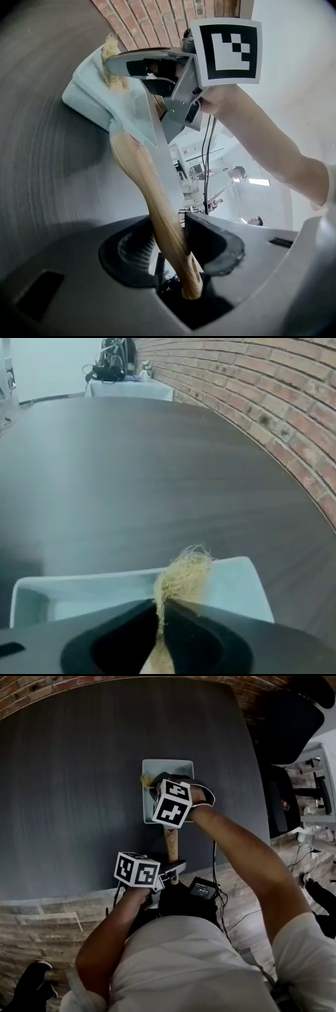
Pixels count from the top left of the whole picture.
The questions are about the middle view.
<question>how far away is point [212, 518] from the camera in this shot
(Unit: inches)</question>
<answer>8.1 in.</answer>
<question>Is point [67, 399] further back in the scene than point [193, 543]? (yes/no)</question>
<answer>Yes.</answer>
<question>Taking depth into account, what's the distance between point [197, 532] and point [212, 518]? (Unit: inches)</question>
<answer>1.5 in.</answer>
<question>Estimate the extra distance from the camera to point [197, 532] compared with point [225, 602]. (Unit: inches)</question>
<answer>2.1 in.</answer>
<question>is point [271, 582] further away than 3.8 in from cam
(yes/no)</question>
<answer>Yes.</answer>
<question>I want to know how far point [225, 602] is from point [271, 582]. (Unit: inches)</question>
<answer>3.1 in.</answer>
